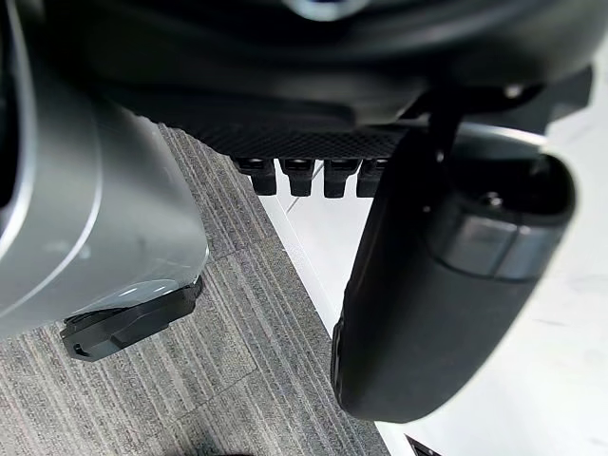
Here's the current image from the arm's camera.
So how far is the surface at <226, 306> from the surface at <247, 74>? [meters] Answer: 0.524
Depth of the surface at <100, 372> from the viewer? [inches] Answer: 17.6
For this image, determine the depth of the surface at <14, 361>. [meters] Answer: 0.421
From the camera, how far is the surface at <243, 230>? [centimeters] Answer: 56.1
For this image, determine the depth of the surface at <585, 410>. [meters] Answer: 0.186
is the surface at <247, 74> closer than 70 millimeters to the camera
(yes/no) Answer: Yes.
